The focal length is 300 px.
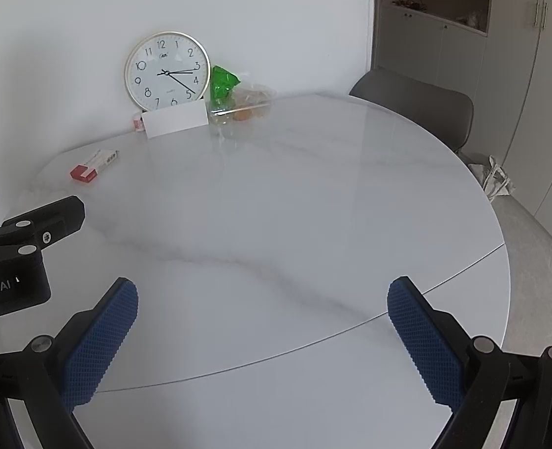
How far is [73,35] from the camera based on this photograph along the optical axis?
0.572m

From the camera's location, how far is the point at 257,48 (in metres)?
0.822

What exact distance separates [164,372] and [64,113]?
2.619 feet

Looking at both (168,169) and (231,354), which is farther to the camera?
(168,169)

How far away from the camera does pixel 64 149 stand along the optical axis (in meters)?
0.781

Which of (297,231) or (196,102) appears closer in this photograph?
(297,231)

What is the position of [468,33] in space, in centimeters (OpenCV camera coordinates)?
(130.7, -121.6, 141.5)

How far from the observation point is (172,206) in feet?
1.968

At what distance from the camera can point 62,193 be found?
638 mm

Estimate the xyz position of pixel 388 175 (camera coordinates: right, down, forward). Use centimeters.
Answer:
(25.6, -10.6, 64.9)

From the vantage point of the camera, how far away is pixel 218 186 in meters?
0.641

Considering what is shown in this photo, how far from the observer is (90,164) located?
27.40 inches

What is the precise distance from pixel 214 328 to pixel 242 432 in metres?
0.160

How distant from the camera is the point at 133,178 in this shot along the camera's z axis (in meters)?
0.673

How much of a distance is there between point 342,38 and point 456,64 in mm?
1358

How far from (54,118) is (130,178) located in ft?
1.244

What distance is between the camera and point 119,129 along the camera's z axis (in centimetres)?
82.5

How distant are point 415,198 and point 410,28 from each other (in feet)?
6.891

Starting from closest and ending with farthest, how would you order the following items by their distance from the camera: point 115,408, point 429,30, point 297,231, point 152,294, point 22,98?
point 115,408 < point 152,294 < point 297,231 < point 22,98 < point 429,30

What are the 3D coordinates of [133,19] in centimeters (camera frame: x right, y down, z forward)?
(-38.9, -55.1, 62.3)

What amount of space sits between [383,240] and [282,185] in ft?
0.784

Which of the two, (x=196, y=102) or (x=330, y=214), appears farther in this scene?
(x=196, y=102)

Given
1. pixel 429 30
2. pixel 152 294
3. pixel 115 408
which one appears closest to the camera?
pixel 115 408
